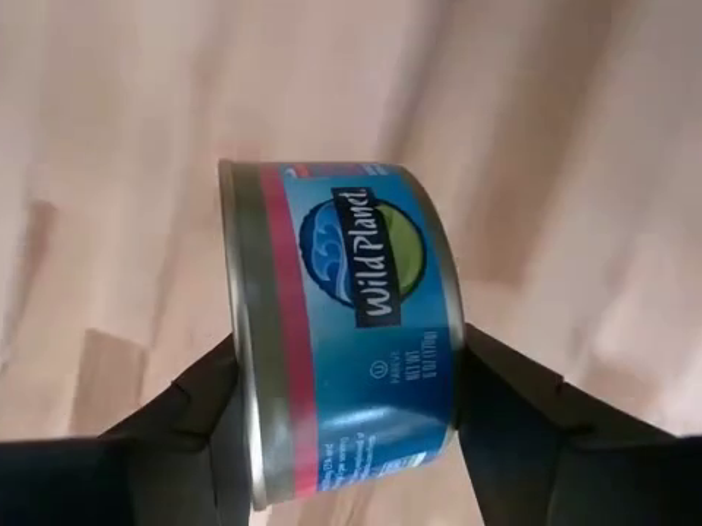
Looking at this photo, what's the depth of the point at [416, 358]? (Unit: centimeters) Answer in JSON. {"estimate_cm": 8.8}
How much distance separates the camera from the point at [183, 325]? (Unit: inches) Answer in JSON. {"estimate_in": 10.2}
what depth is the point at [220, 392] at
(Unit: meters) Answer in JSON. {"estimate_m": 0.071}
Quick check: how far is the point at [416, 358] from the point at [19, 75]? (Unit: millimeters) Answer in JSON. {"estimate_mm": 268}
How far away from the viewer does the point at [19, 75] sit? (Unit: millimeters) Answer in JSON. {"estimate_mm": 238}
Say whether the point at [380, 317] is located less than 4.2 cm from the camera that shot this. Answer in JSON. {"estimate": false}
